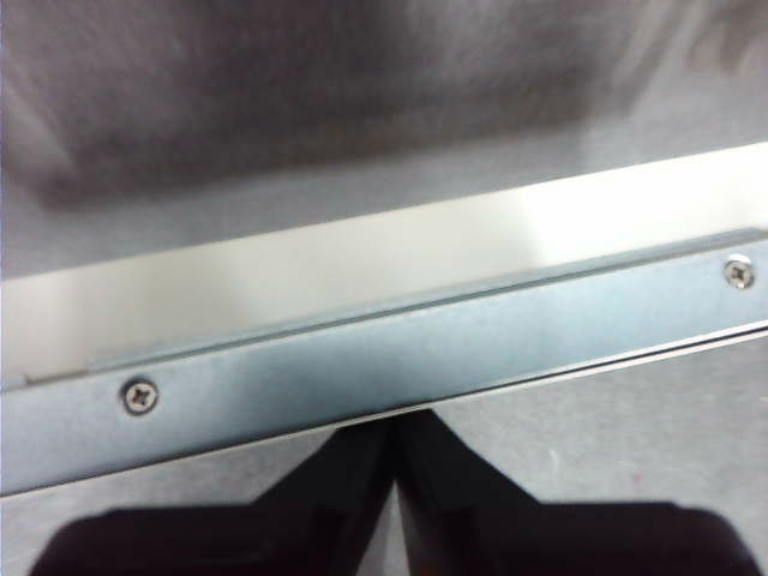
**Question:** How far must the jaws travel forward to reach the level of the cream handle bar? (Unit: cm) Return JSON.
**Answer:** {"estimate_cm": 2.2}

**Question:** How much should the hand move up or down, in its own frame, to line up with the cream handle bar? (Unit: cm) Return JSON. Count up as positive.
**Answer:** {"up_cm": 3.1}

